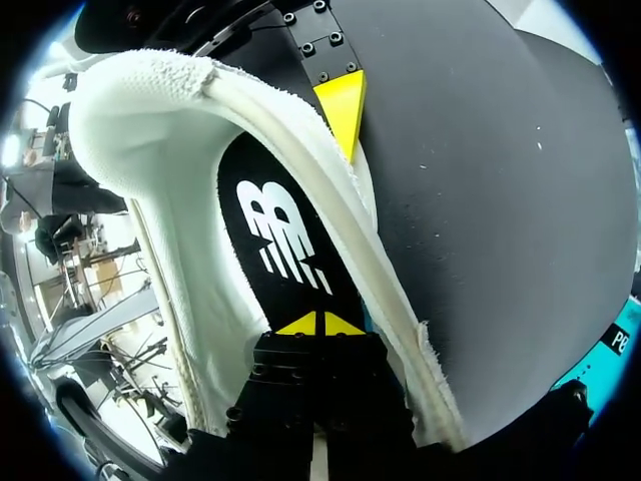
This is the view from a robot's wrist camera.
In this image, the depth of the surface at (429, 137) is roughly 10cm.
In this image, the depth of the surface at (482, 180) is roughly 10cm.
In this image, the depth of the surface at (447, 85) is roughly 9cm.
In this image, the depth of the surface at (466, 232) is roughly 10cm.
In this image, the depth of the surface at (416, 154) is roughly 11cm.
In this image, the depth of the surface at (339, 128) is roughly 7cm.
